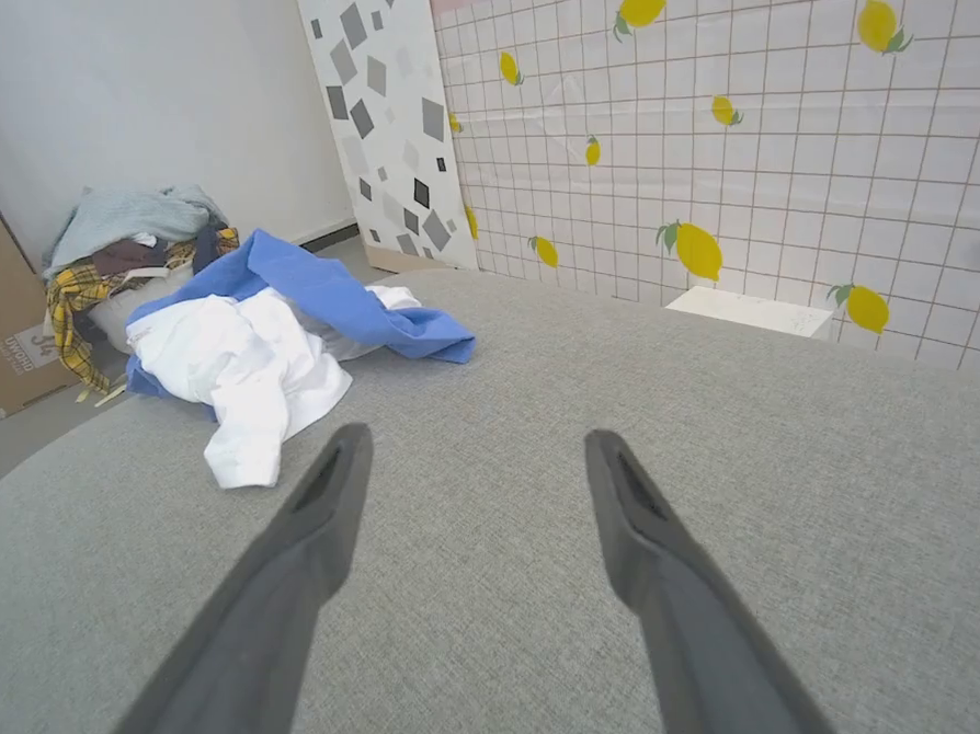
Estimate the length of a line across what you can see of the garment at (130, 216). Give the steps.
Physical size ~ 38.9 cm
Edges: (57, 238), (206, 195)
Size in the image = sqrt((206 - 57)**2 + (238 - 195)**2) = 155 px
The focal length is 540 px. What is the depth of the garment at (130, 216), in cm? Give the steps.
Depth = focal length * physical size / size in the image = 540 * 38.9 / 155 = 135.5 cm
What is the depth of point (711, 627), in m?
0.067
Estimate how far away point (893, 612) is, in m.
0.184
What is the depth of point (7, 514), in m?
0.379
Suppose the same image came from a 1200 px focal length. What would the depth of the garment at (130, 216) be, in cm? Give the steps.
Depth = focal length * physical size / size in the image = 1200 * 38.9 / 155 = 301.2 cm
